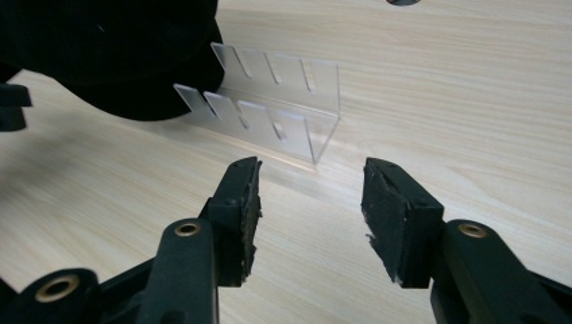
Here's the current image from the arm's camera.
The depth of the point at <230, 138> is 0.33 meters.
The camera's distance to the point at <464, 141> comes out to 0.27 meters.
The range from the camera to the point at <511, 146> is 0.26 meters.
The distance from the camera to the point at <240, 173> is 0.09 meters.
